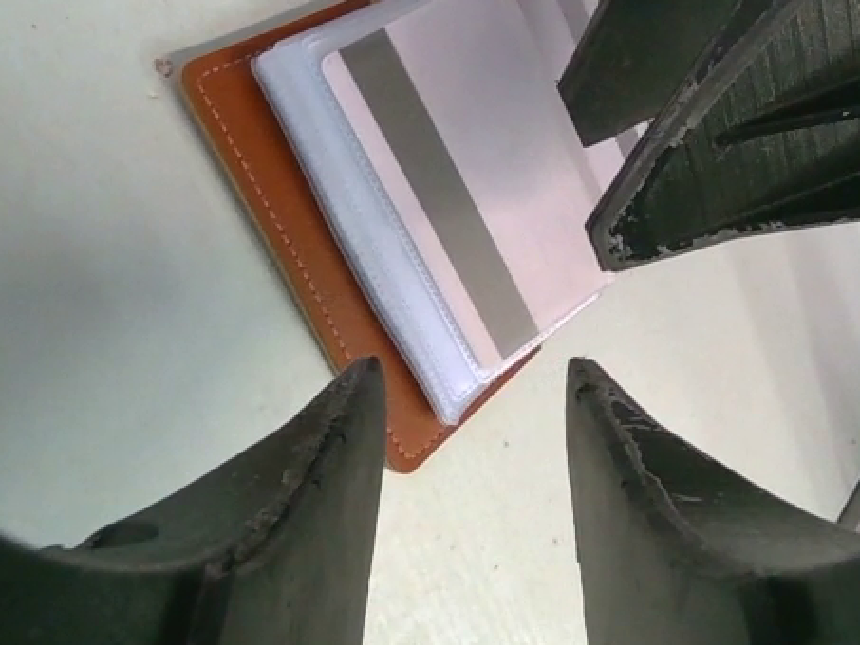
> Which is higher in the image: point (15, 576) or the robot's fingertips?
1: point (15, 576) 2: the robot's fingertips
2
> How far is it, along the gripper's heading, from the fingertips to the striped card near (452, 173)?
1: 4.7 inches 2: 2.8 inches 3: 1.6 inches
2
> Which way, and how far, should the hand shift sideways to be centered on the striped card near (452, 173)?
left by 0.2 inches
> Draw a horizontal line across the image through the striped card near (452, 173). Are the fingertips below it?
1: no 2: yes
2
